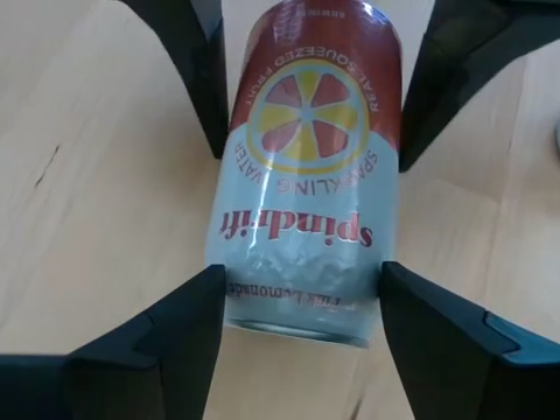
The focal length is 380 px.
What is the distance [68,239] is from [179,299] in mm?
105

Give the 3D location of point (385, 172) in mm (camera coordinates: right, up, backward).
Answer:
(32, 11, -116)

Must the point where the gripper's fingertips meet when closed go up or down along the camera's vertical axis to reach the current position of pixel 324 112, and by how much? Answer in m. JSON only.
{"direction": "up", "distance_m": 0.049}

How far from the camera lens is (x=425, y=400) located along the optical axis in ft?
0.257

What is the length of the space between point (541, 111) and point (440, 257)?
109 millimetres

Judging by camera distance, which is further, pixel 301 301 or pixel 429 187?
pixel 429 187

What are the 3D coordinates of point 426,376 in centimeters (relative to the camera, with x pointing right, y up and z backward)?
(3.0, -3.4, -7.8)

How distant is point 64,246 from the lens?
0.158 m

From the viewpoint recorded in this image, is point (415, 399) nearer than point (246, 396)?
Yes

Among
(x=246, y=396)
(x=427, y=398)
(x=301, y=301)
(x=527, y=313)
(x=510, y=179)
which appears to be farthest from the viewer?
(x=510, y=179)

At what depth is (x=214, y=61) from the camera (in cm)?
12.6

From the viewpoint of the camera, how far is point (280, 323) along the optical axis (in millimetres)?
100

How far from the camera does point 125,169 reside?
6.75 inches

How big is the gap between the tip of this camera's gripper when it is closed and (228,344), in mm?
64

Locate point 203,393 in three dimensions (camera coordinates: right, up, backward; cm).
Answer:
(-1.7, -4.1, -8.3)

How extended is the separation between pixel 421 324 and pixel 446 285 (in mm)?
110

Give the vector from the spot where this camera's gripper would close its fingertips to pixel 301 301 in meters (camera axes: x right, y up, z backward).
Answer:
(0.001, -0.004, 0.010)

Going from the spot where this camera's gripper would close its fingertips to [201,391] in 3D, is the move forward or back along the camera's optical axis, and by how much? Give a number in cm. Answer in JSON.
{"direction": "back", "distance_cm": 2.9}

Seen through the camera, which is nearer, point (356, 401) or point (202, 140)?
point (356, 401)

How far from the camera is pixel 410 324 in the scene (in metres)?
0.084

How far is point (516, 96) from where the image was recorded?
0.704 feet

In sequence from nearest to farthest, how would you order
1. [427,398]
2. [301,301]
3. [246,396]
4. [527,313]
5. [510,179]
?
[427,398], [301,301], [246,396], [527,313], [510,179]

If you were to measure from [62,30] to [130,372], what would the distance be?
202mm

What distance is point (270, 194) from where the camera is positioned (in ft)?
0.351

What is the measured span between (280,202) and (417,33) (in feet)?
0.554

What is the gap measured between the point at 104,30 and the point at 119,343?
0.186 metres

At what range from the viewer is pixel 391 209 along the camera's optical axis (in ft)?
0.388
